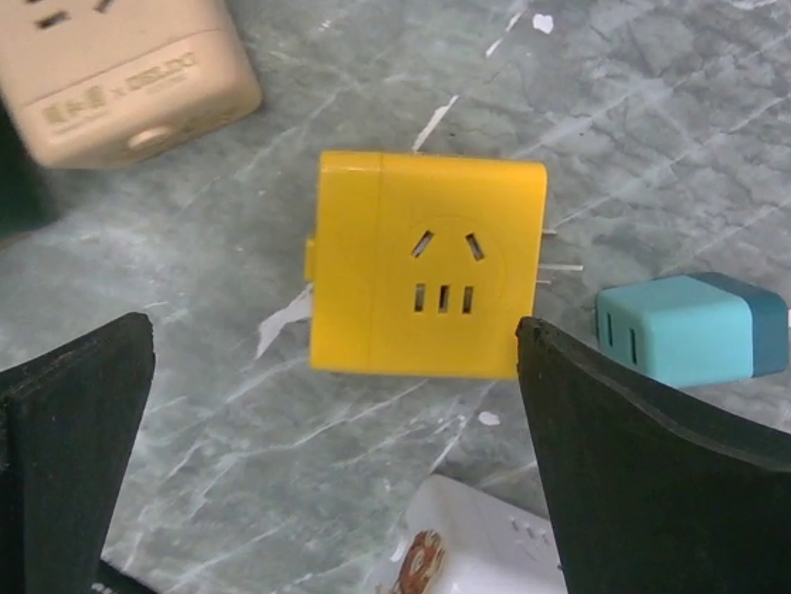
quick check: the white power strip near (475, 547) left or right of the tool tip right
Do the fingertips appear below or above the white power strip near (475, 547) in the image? above
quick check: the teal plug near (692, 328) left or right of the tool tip right
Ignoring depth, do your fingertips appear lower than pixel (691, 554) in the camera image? no
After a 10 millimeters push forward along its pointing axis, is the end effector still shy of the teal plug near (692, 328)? yes
